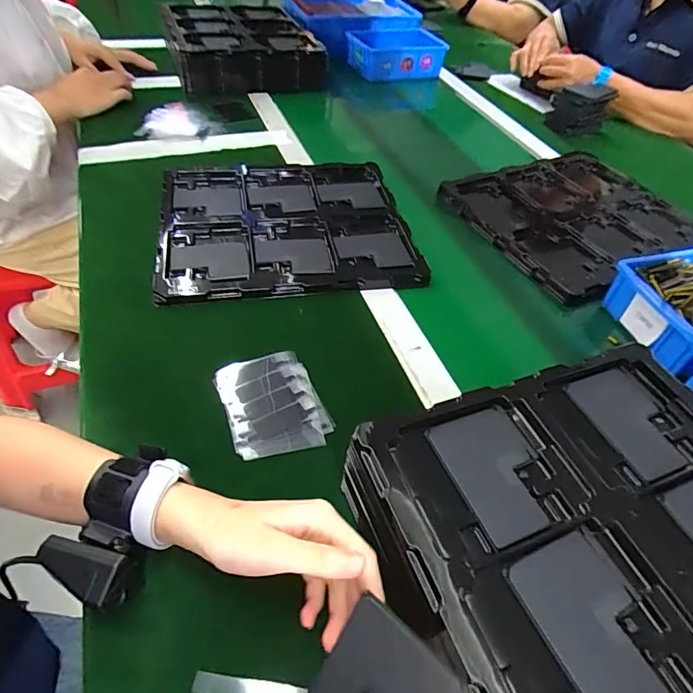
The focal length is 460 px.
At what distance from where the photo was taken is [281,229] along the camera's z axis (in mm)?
620

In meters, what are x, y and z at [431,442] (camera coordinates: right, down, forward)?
(0.061, 0.069, 0.334)

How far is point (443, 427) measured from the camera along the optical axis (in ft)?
1.13

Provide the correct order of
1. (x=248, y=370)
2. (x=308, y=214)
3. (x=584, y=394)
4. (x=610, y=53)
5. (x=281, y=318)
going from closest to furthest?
1. (x=584, y=394)
2. (x=248, y=370)
3. (x=281, y=318)
4. (x=308, y=214)
5. (x=610, y=53)

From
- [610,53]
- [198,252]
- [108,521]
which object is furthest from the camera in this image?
[610,53]

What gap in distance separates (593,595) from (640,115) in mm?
1001

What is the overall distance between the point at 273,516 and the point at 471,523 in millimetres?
127

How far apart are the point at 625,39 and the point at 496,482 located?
4.217 ft

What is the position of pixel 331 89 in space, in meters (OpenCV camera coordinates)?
(-0.031, -0.539, 0.970)

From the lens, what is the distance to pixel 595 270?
1.994 ft

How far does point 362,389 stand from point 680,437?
0.27 metres

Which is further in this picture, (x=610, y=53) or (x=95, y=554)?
(x=610, y=53)

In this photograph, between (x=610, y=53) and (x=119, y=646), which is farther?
(x=610, y=53)

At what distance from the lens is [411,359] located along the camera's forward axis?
496 millimetres

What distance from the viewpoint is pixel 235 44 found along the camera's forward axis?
0.88 metres

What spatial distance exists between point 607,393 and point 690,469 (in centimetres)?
7.7

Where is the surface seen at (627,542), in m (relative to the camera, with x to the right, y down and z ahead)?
(0.179, 0.125, 0.294)

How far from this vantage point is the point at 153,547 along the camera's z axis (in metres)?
0.32

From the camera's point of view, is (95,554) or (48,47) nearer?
(95,554)

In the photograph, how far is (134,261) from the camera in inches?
22.24

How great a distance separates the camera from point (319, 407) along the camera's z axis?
0.44 metres

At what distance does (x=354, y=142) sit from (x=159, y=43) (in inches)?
17.74

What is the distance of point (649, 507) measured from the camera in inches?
12.56
